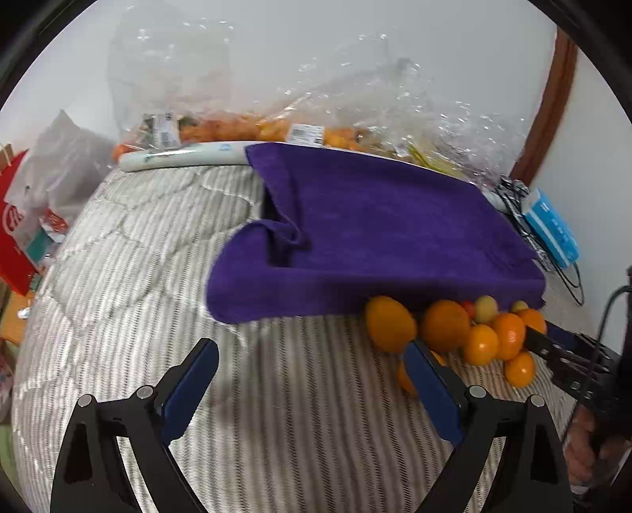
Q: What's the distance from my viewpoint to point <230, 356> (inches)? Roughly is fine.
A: 6 inches
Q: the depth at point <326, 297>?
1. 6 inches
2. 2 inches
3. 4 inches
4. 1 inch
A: 1
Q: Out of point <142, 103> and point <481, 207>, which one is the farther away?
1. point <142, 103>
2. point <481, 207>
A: 2
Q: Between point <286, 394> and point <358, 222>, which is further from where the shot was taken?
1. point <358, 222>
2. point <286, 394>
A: 1
